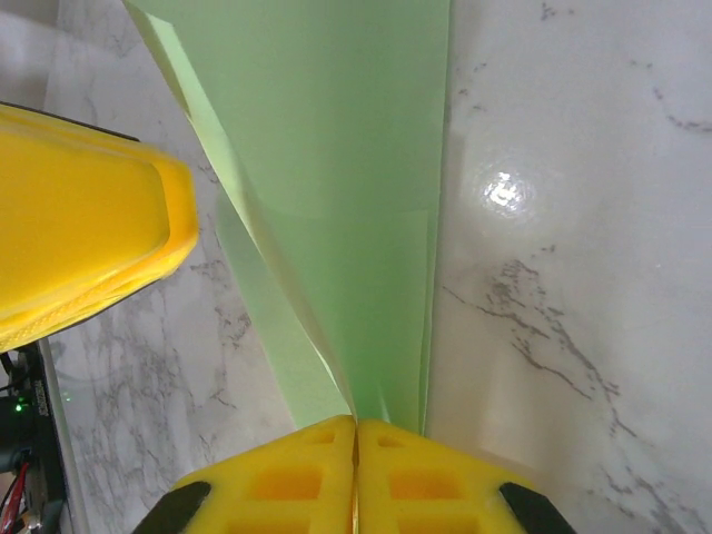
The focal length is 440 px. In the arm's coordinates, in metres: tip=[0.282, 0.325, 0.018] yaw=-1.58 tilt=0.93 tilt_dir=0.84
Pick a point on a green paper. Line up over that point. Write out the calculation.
Green paper: at (313, 99)
Going straight down, the gripper lands at: (383, 433)
Error right in the picture: about -0.014 m
Error up in the picture: about 0.081 m
Picture right, in the arm's axes = (cos(yaw), sin(yaw)) = (cos(-1.58), sin(-1.58)) = (-0.009, -1.000)
Picture up, in the arm's axes = (-sin(yaw), cos(yaw)) = (1.000, -0.009)
Move = error right * picture right + error up * picture up = -0.014 * (-0.009, -1.000) + 0.081 * (1.000, -0.009) = (0.081, 0.013) m
Goal = tip + move = (0.282, 0.325) + (0.081, 0.013) = (0.363, 0.338) m
Length of the move = sqrt(0.081^2 + 0.013^2) = 0.082 m
Lined up to begin with (within 0.02 m)? 0.082 >= 0.02, so no
